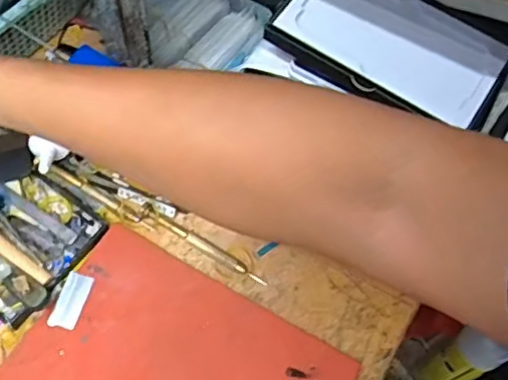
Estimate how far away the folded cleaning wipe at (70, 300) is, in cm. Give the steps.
Opposite edges: (83, 274), (59, 327)
Actual size across the line of sight ≈ 4.1 cm
Size in pixels = √((83 − 59)² + (327 − 274)²) = 58 px
Focal length ≈ 600 px
Depth = focal length × actual size ÷ size in pixels = 600 × 4.1 ÷ 58 = 42.4 cm
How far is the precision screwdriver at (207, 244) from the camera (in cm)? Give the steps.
Opposite edges: (143, 208), (267, 285)
Actual size across the line of sight ≈ 10.8 cm
Size in pixels = √((267 − 143)² + (285 − 208)²) = 146 px
Depth = focal length × actual size ÷ size in pixels = 600 × 10.8 ÷ 146 = 44.4 cm
